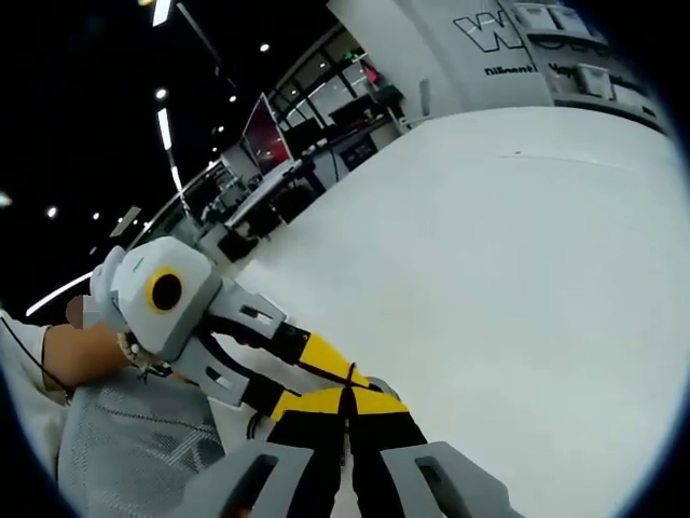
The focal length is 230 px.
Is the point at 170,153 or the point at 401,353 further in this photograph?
the point at 170,153

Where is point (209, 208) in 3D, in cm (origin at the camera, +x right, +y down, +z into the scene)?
(-234.2, -111.9, 323.9)

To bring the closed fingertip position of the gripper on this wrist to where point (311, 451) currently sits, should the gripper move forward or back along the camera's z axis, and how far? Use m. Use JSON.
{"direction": "back", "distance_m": 0.075}

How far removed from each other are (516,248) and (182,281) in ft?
0.85

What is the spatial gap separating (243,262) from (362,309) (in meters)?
3.40

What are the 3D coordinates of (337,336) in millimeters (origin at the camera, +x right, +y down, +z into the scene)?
(-9, 57, 207)

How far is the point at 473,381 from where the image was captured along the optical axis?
0.382ft

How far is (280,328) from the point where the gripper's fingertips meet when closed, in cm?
5.7

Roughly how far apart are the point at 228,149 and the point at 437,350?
6089 mm

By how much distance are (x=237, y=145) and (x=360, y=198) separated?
5779mm

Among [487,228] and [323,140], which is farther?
[323,140]

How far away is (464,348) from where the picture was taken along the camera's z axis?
0.449 ft

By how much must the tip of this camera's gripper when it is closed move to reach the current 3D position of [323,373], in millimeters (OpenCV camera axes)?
(-19, 0, 8)

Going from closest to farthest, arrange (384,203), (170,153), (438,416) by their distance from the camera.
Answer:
(438,416)
(384,203)
(170,153)

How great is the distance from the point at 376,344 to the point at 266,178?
79.3 centimetres

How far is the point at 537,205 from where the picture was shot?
17.9cm

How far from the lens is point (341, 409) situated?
0.260ft

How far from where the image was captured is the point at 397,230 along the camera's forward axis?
285mm

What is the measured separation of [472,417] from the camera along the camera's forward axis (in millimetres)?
101

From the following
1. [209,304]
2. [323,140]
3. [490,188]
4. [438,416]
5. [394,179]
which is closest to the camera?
[438,416]

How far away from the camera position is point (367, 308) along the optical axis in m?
0.21

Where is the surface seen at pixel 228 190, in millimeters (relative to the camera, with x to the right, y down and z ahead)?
(-2191, -1543, 3553)

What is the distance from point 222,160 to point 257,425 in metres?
5.99

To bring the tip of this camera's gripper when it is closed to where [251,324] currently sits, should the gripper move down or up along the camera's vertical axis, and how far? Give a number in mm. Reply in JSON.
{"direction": "up", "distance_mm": 28}

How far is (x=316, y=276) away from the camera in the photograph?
0.994 ft

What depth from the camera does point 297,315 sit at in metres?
0.26

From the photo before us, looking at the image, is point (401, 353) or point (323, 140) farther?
point (323, 140)
